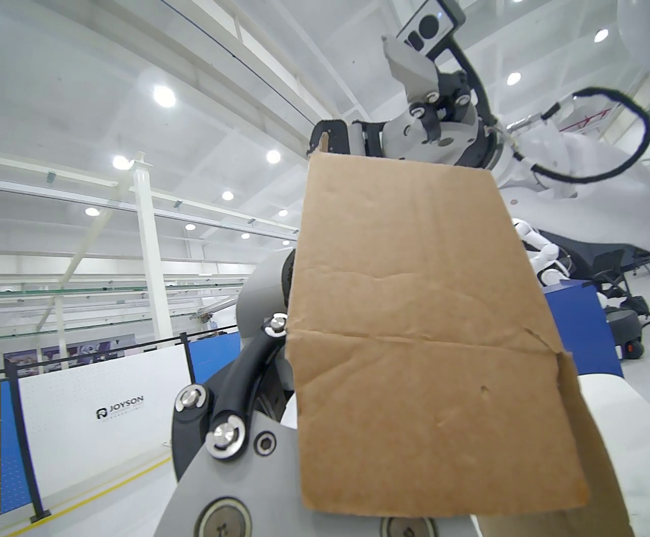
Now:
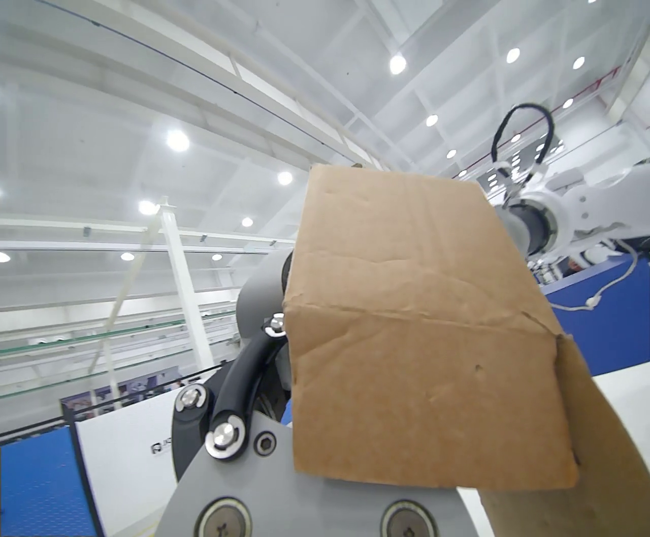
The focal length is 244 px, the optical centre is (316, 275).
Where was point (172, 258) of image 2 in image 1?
[141, 220]
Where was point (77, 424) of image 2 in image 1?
[19, 380]
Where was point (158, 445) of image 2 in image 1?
[104, 410]
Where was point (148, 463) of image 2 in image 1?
[91, 428]
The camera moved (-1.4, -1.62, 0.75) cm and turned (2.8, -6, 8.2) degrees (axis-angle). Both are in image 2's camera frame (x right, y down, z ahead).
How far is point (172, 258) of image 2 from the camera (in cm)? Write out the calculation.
Match in image 1: (141, 220)
Lens distortion: small
Without the rotation = (141, 220) rotated by (-2.8, 6, -8.2) degrees = (173, 257)
Shift in x = 173 − 172 = 1 px, too small to triangulate
Estimated depth ≈ 329.4 cm
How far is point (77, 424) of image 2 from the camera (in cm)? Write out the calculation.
Match in image 1: (19, 380)
Lens distortion: too large to triangulate
Estimated depth ≈ 182.9 cm
